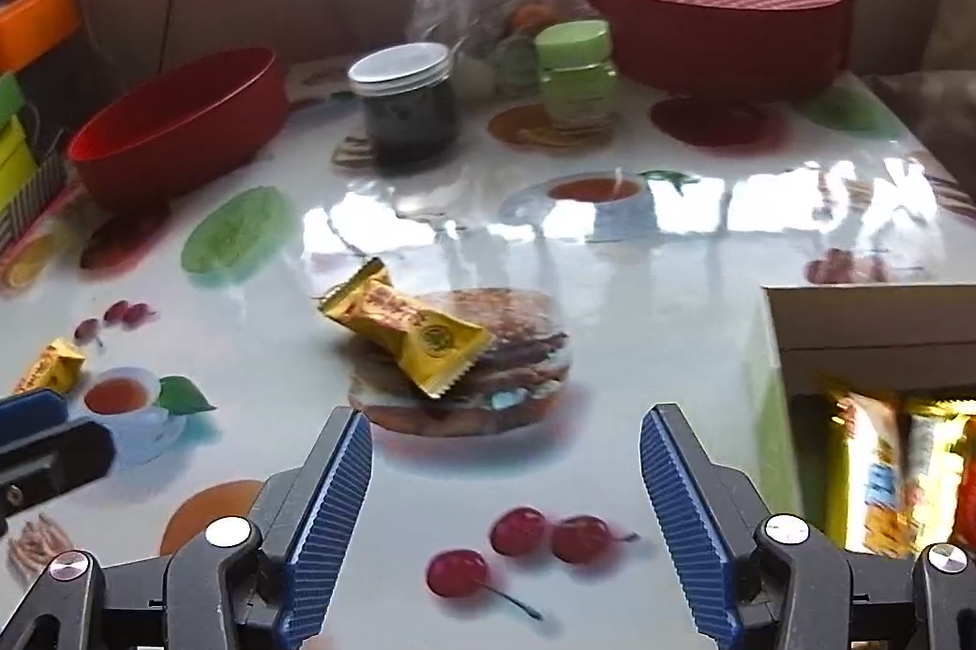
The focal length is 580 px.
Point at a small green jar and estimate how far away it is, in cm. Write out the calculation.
Pixel: (578, 80)
Endpoints: (541, 80), (615, 71)
Size in pixels = √((615 − 541)² + (80 − 71)²) = 75 px
Actual size ≈ 4.9 cm
Distance = focal length × actual size / size in pixels = 580 × 4.9 / 75 = 37.9 cm
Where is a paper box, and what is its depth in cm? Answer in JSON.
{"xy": [902, 338], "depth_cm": 19.6}
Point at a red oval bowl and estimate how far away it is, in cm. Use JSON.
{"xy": [199, 118], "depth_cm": 37.8}
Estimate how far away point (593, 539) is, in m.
0.173
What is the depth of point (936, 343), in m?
0.194
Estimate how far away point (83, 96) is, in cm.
58.8
